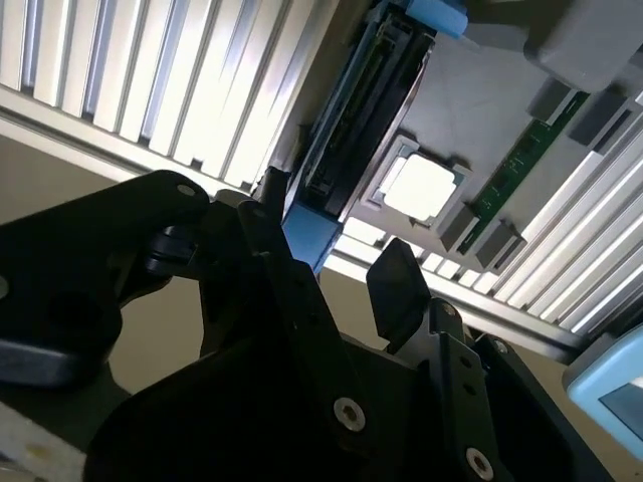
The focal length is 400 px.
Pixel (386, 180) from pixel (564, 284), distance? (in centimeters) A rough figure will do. ~20 centimeters
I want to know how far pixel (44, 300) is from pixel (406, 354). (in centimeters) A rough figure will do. ~9 centimeters
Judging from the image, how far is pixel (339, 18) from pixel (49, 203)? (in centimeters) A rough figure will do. ~27 centimeters
